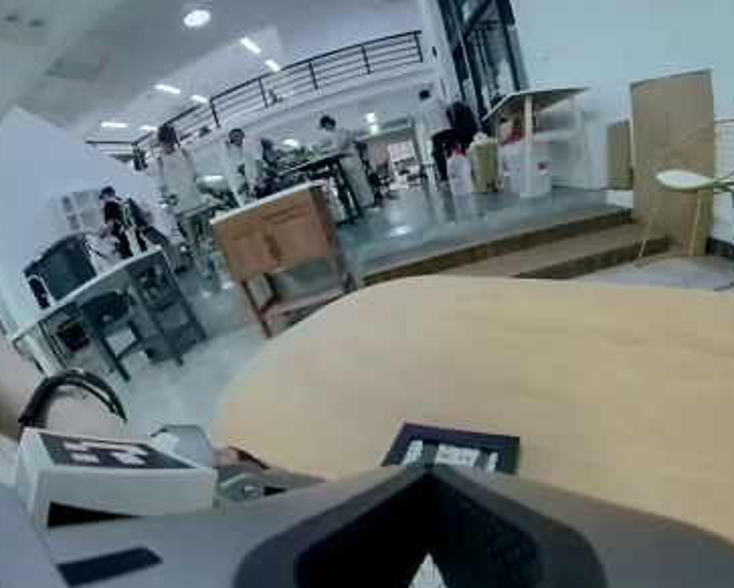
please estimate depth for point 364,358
The depth is 0.458 meters.
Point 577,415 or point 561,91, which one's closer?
point 577,415
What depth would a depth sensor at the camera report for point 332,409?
Maybe 0.378 meters.
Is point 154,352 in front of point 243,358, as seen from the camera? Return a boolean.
false
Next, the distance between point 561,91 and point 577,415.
Just about 2.276 meters.
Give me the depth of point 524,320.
Roughly 0.397 meters from the viewpoint.
